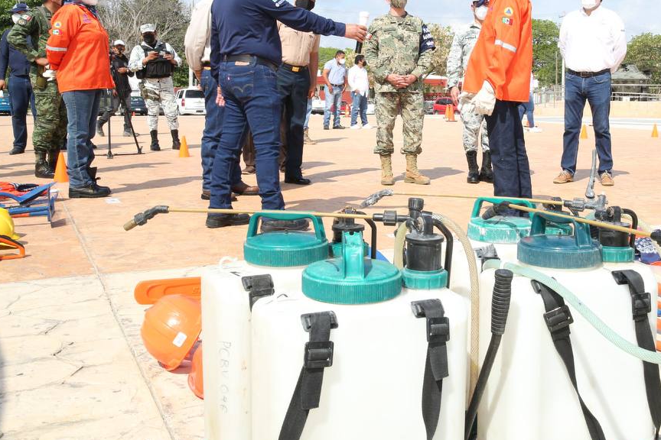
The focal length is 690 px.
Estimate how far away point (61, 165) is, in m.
7.34
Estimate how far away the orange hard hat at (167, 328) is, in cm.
257.2
